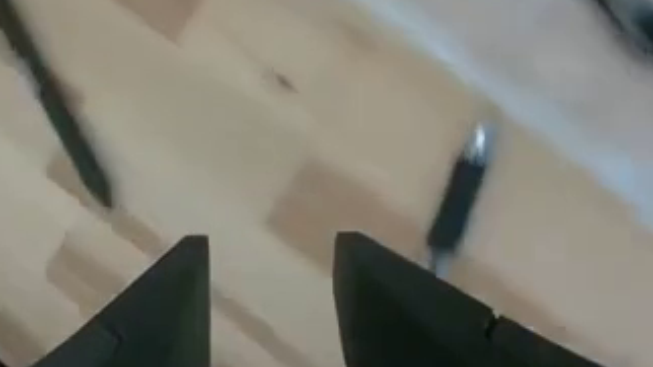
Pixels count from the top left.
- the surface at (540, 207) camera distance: 10.2 inches.
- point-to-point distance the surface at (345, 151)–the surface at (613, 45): 4.0 inches.
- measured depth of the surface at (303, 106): 10.6 inches.
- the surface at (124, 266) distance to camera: 11.6 inches.
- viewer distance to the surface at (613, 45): 9.7 inches.
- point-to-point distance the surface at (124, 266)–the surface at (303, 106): 4.4 inches.
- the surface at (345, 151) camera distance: 10.6 inches.
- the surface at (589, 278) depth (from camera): 10.2 inches.
